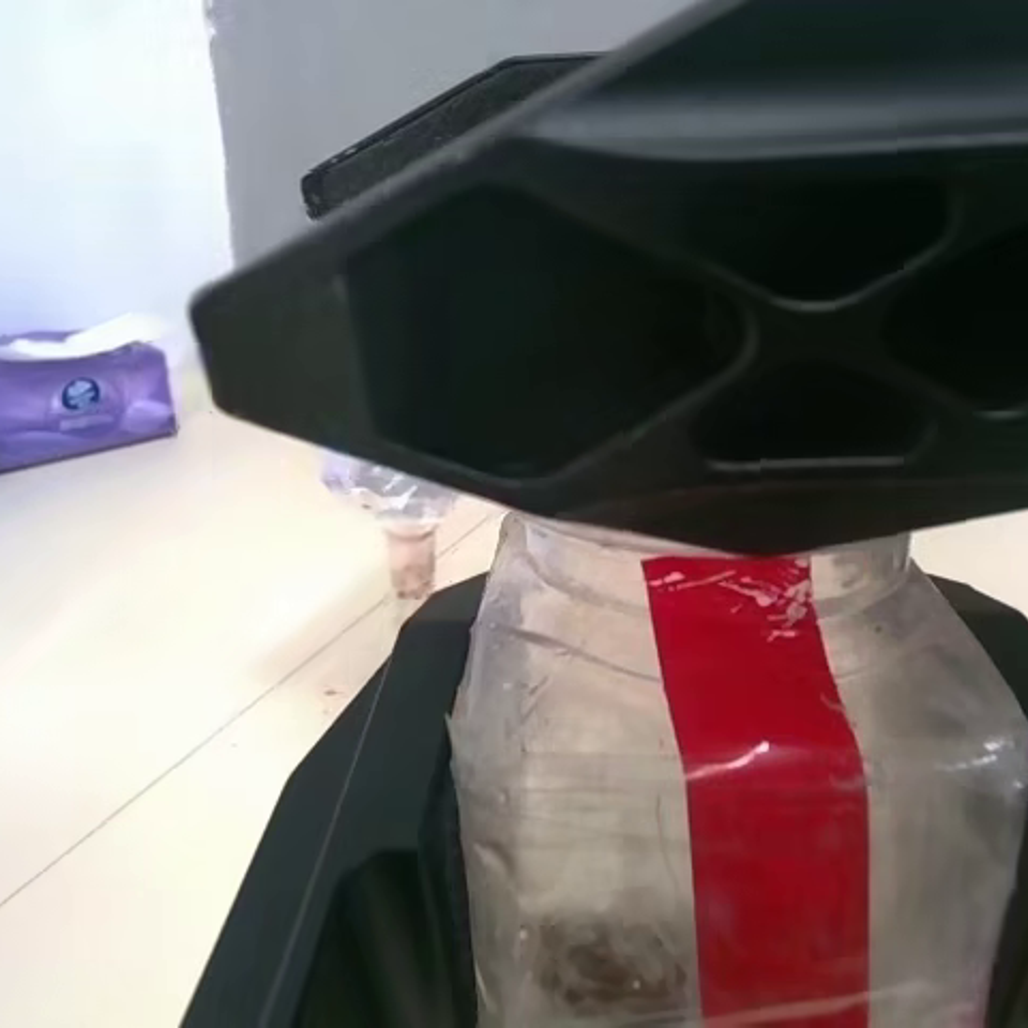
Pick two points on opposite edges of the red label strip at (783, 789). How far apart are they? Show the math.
Real size ≈ 1.2 cm
Endpoints: (688, 802), (862, 779)
Size in pixels = √((862 − 688)² + (802 − 779)²) = 176 px
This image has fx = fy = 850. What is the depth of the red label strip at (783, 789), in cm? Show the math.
Distance = focal length × real size ÷ size in pixels = 850 × 1.2 ÷ 176 = 5.8 cm
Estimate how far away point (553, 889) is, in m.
0.06
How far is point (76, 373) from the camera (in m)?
0.53
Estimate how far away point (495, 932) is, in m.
0.06
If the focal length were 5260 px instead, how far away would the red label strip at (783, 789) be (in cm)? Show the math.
Distance = focal length × real size ÷ size in pixels = 5260 × 1.2 ÷ 176 = 35.9 cm
